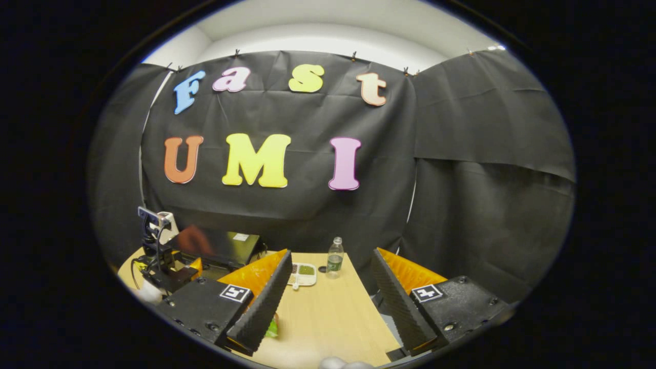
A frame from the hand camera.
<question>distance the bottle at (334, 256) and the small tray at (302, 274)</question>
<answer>18.4 cm</answer>
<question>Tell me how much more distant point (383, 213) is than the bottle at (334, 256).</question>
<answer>25.6 cm</answer>
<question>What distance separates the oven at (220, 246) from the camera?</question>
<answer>44.8 cm</answer>
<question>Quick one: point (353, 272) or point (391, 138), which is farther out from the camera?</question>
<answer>Point (391, 138)</answer>
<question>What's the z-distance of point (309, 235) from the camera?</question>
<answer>79.7 cm</answer>
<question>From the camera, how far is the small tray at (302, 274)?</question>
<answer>61.4 cm</answer>
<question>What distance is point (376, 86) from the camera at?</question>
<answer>76.2 cm</answer>
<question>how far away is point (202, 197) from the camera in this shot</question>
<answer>62.7 cm</answer>
